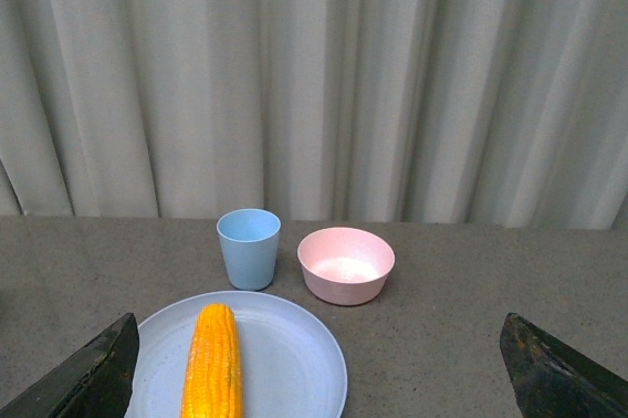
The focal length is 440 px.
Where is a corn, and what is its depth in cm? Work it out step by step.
Location: (211, 405)
Edges: (185, 379), (241, 379)
Apparent span = 241 - 185 = 56 px
Actual span ~ 4.9 cm
Distance = focal length * actual span / apparent span = 440 * 4.9 / 56 = 38.5 cm
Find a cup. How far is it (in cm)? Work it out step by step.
Location: (248, 231)
Edges: (221, 249), (276, 249)
Apparent span = 276 - 221 = 55 px
Actual span ~ 6.6 cm
Distance = focal length * actual span / apparent span = 440 * 6.6 / 55 = 52.8 cm
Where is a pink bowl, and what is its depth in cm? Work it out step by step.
Location: (346, 261)
Edges: (302, 265), (393, 265)
Apparent span = 393 - 302 = 91 px
Actual span ~ 11.2 cm
Distance = focal length * actual span / apparent span = 440 * 11.2 / 91 = 54.2 cm
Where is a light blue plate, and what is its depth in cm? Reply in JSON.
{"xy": [294, 375], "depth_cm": 43.1}
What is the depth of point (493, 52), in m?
0.576
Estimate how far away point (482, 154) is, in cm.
67.4
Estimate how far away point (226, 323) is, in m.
0.441
